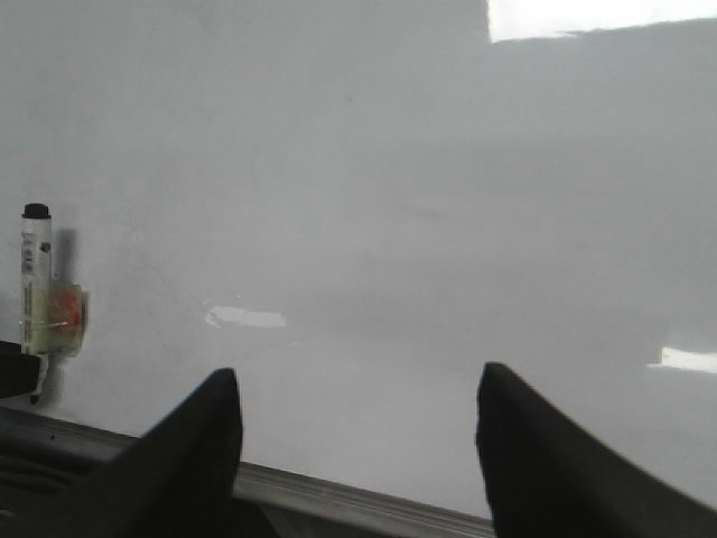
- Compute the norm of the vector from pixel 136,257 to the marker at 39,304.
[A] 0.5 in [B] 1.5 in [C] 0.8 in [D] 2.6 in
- [D]
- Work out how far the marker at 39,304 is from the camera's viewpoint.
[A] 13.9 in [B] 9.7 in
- [A]
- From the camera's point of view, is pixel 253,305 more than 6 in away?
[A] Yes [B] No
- [A]
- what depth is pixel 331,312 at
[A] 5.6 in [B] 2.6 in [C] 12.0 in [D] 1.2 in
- [C]
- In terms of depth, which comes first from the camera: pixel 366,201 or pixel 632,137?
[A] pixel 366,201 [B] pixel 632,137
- [B]
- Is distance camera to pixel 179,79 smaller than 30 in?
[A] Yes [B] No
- [A]
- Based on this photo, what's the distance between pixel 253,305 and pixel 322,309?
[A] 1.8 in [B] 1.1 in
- [A]
